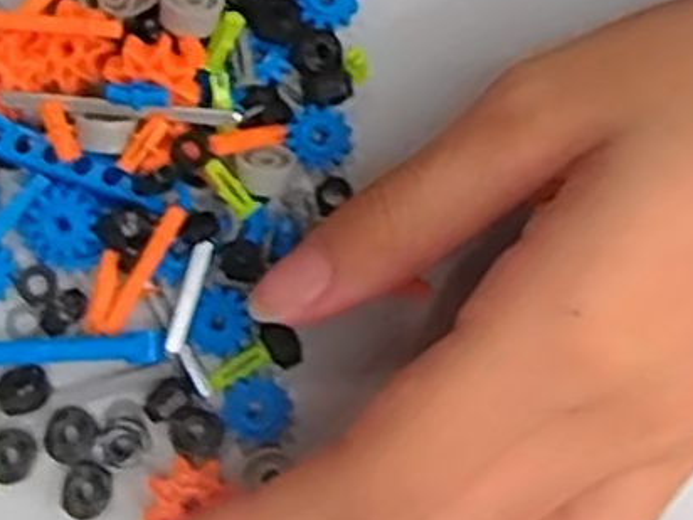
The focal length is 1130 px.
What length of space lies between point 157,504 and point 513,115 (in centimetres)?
10.0

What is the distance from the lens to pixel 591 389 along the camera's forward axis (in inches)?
6.97

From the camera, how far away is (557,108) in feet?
0.637

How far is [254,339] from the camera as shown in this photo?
22.5 cm

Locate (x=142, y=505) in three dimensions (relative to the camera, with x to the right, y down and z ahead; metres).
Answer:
(-0.040, 0.048, 0.221)

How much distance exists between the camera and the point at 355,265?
8.09 inches

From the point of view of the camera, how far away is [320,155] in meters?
0.230

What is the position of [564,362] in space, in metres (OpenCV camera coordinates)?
(0.033, 0.015, 0.177)

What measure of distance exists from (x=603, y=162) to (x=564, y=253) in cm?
1.8

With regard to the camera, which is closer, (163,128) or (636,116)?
(636,116)

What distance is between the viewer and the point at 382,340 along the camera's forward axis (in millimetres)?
230

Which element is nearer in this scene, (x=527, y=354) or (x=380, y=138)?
(x=527, y=354)

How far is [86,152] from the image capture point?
8.60 inches

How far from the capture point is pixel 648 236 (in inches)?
6.98

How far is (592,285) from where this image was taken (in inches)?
6.91

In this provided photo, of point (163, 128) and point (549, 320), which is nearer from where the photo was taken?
point (549, 320)

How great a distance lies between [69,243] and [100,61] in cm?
3.7

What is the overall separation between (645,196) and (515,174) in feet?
0.083

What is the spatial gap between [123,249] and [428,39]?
0.079m

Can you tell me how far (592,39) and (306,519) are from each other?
0.313 feet

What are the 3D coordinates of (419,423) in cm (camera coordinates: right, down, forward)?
(1.1, 2.6, 18.2)
